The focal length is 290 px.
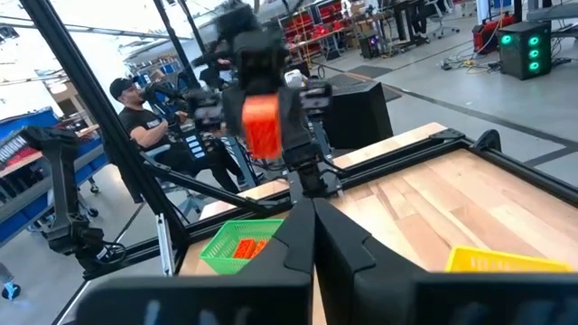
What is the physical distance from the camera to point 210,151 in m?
1.97

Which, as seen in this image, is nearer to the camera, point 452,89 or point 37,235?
point 452,89

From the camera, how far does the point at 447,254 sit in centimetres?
43.9

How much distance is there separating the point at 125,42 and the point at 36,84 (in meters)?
1.29

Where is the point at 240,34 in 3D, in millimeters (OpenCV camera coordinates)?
(-63, -168, 389)

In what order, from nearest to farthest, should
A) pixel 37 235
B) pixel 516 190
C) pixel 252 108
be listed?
1. pixel 252 108
2. pixel 516 190
3. pixel 37 235

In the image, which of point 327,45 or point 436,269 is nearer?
point 436,269

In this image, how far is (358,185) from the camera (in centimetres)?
69.5

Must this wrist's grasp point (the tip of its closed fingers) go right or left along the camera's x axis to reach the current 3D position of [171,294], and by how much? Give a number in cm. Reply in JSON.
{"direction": "left", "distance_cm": 2.4}

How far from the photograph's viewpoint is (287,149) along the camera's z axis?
67.6 centimetres

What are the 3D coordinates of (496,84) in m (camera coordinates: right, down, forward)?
(2.166, -0.782, 2.989)

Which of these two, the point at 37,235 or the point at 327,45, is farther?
the point at 327,45

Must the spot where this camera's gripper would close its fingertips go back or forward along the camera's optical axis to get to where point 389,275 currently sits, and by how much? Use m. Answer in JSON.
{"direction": "back", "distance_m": 0.054}

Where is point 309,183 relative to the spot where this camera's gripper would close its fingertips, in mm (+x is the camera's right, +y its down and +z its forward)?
(39, 37, 571)

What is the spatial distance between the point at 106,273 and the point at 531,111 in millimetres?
2922

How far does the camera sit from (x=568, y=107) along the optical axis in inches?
83.89

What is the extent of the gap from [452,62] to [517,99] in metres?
1.72

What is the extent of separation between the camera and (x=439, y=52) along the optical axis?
485.6 centimetres

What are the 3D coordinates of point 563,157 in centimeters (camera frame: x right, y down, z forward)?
(161.1, -1.2, 168.3)

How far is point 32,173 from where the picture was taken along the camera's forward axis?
10.806 ft

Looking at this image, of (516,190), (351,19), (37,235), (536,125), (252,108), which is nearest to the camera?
(252,108)

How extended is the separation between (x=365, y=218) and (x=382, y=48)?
5.75 meters

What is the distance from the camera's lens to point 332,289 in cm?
7.6

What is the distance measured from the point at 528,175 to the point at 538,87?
2872 millimetres

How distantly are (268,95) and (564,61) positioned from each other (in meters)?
3.85

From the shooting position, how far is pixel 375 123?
2446 millimetres

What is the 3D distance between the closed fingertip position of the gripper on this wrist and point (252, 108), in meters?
0.21
